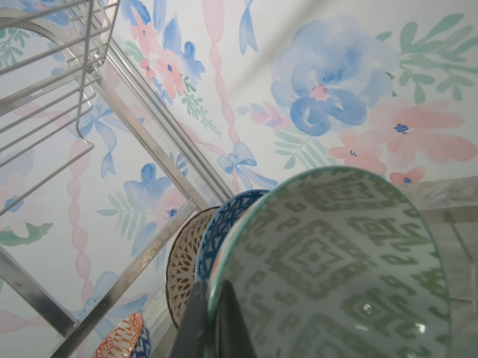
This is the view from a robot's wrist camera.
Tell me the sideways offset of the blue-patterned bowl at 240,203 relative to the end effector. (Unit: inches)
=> right: 0.8 inches
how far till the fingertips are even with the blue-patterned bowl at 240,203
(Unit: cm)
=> 6.9 centimeters
